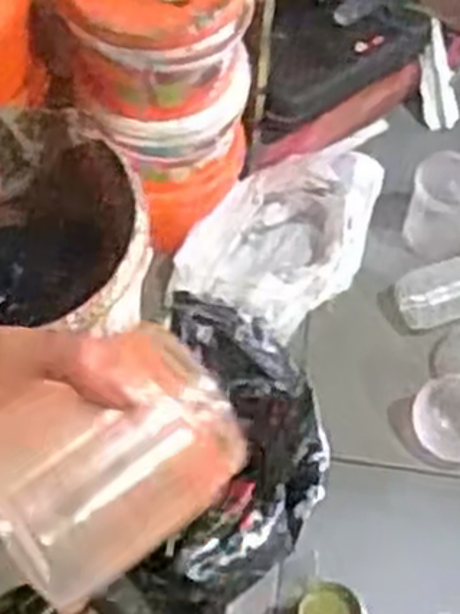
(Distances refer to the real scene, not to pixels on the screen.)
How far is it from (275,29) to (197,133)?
0.22 metres

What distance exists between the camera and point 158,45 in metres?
1.14

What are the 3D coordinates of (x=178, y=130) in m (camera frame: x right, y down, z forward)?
(-0.063, -0.219, 1.311)

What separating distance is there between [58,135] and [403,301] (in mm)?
553

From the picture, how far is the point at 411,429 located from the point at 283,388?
283 mm

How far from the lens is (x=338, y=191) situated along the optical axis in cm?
151.6

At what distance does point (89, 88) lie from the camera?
49.98 inches

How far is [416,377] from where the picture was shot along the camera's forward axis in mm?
1472

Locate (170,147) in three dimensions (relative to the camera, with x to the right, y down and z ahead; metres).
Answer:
(-0.075, -0.200, 1.332)

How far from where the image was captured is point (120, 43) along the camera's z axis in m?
1.15

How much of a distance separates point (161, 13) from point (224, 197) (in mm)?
429

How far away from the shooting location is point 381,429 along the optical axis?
1.47 m

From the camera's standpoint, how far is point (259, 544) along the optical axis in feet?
4.04

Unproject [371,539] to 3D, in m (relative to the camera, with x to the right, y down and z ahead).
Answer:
(0.185, 0.302, 1.437)

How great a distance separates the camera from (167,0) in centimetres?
116.3

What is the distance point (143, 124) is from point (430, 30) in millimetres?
546

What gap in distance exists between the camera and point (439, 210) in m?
1.54

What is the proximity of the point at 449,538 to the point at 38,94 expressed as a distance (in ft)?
2.55
